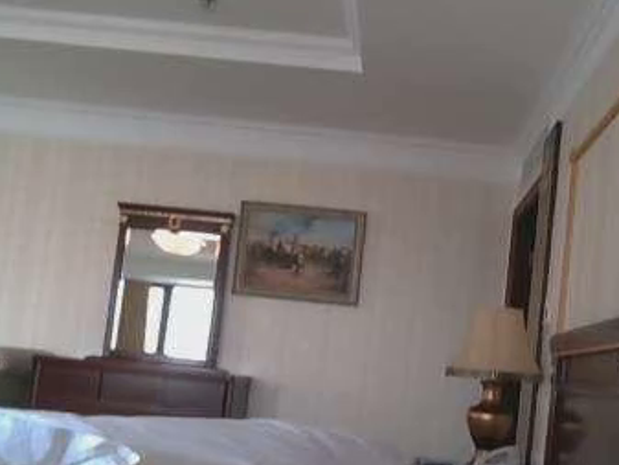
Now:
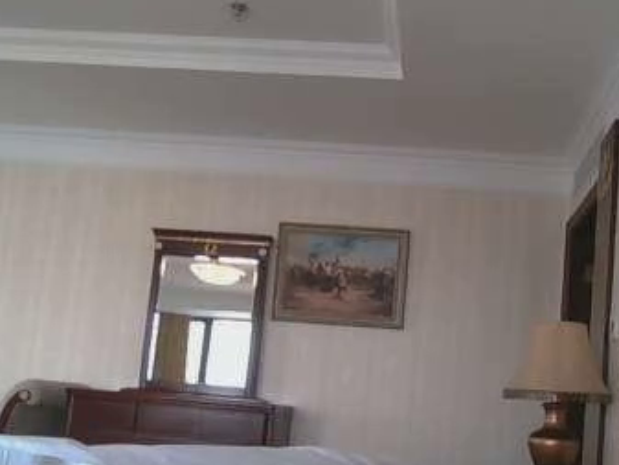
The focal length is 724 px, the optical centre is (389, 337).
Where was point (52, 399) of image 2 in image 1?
[19, 366]
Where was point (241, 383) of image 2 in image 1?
[202, 353]
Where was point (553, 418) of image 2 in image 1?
[490, 394]
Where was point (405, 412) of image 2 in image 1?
[357, 384]
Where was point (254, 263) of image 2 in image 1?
[216, 239]
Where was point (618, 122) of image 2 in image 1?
[559, 123]
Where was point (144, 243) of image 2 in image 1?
[108, 216]
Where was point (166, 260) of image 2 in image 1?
[130, 232]
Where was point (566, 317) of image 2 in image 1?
[508, 300]
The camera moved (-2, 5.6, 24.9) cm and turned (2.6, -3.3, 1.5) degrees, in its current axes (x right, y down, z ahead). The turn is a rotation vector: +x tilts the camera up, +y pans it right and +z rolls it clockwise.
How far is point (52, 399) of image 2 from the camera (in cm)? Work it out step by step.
In image 1: (19, 366)
Lens distortion: small
Without the rotation = (19, 366) rotated by (-2.6, 3.3, -1.5) degrees = (70, 407)
Parallax in x = 70 - 52 = 18 px
Pixels from centre = 70 - 389 = -319 px
Depth = (focal length * move right - pixels from centre * move ahead) / parallax = (724 * (-2) - (-319) * 24.9) / 18 = (-1448 - (-7943.1)) / 18 = 6495.1 / 18 = 360.8 cm
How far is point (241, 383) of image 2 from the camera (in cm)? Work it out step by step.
In image 1: (202, 353)
Lens distortion: small
Without the rotation = (202, 353) rotated by (-2.6, 3.3, -1.5) degrees = (246, 390)
Parallax in y = 390 - 383 = 7 px, too small to triangulate
Depth: about 413.4 cm
